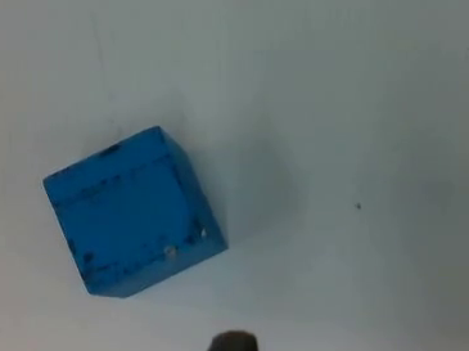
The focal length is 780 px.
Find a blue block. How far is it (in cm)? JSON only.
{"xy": [130, 212], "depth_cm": 30.0}
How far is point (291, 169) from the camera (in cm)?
35.0
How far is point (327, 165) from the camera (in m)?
0.349
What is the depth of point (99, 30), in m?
0.372
